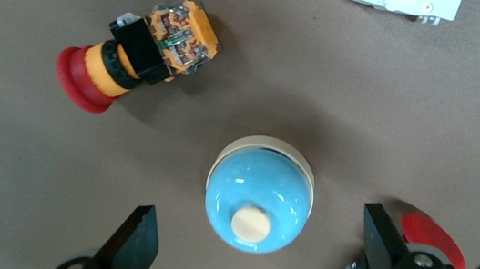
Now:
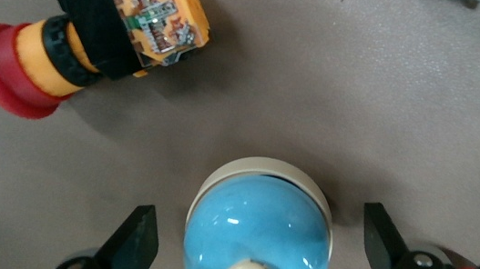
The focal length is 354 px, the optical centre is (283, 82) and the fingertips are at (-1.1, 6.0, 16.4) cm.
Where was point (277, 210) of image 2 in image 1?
[270, 173]
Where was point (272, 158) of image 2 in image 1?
[268, 136]
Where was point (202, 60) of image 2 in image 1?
[213, 65]
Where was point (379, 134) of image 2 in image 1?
[347, 114]
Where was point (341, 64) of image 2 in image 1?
[316, 65]
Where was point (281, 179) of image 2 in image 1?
[274, 151]
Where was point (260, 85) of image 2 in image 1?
[256, 82]
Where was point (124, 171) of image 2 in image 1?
[160, 147]
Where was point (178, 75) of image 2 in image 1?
[196, 77]
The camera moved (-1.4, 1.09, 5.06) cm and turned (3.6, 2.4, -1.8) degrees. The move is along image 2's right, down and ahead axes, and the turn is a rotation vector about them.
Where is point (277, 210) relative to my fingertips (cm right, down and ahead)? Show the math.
Match in image 1: (270, 173)
Lens distortion: small
Corrected for the turn = (270, 173) rotated by (-3.6, -2.4, 1.8) degrees = (251, 197)
Parallax in x = 251 − 277 = -26 px
Pixels from centre = 251 − 283 = -32 px
Depth = (focal length × move right − pixels from centre × move ahead) / parallax = (354 × (-1.4) − (-32) × 5.06) / (-26) = (-495.6 − (-161.92)) / (-26) = -333.68 / (-26) = 12.8 cm
Right of the camera = (x − centre x) × depth / focal length = (277 − 283) × 12.8 / 354 = -0.2 cm
Down from the camera = (y − centre y) × depth / focal length = (210 − 82) × 12.8 / 354 = 4.6 cm
Offset = (right, down, depth) − fingertips = (-0.2, 4.6, 12.8) − (-1.1, 6.0, 16.4) = (0.9, -1.4, -3.6) cm
Would closing now pinch that exact spot? maybe
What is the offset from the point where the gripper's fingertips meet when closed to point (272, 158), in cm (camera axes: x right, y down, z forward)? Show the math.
Match in image 1: (268, 136)
Lens distortion: small
Corrected for the turn = (268, 136) rotated by (-3.6, -2.4, 1.8) degrees = (251, 158)
Parallax in x = 251 − 272 = -21 px
Pixels from centre = 251 − 283 = -32 px
Depth = (focal length × move right − pixels from centre × move ahead) / parallax = (354 × (-1.4) − (-32) × 5.06) / (-21) = (-495.6 − (-161.92)) / (-21) = -333.68 / (-21) = 15.9 cm
Right of the camera = (x − centre x) × depth / focal length = (272 − 283) × 15.9 / 354 = -0.5 cm
Down from the camera = (y − centre y) × depth / focal length = (158 − 82) × 15.9 / 354 = 3.4 cm
Offset = (right, down, depth) − fingertips = (-0.5, 3.4, 15.9) − (-1.1, 6.0, 16.4) = (0.6, -2.6, -0.5) cm
Would closing now pinch that exact spot? no
